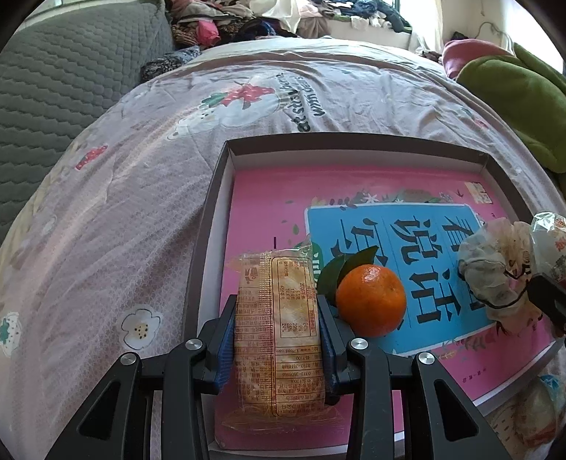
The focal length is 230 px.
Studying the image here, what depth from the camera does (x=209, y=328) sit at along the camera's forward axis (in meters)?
0.089

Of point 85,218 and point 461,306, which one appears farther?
point 85,218

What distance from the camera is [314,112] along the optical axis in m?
0.263

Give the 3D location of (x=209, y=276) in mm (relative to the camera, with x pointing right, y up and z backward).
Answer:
(-44, -28, -129)

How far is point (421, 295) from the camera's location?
0.405 ft

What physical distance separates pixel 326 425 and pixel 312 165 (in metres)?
0.196

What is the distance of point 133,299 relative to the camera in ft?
0.420

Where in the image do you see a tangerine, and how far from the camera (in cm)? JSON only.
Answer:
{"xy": [371, 301], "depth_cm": 9.8}

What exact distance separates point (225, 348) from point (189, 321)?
3.4cm

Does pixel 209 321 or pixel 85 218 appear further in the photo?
pixel 85 218

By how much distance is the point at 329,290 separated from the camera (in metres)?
0.128

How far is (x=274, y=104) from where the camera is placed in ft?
0.924

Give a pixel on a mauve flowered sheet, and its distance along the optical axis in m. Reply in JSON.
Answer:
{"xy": [118, 211], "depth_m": 0.181}

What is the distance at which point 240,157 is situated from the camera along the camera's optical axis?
193mm

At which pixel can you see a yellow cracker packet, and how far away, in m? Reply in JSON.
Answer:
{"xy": [277, 314], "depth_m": 0.096}

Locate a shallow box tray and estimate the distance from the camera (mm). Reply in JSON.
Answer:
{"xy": [224, 164], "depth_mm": 176}

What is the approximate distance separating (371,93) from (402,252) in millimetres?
300

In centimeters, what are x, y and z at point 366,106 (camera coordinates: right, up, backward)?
(12.2, 18.1, -27.8)

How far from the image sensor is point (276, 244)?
0.506 ft

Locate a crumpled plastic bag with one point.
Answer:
(491, 270)

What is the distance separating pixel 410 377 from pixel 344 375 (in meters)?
0.026

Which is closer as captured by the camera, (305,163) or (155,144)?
(305,163)
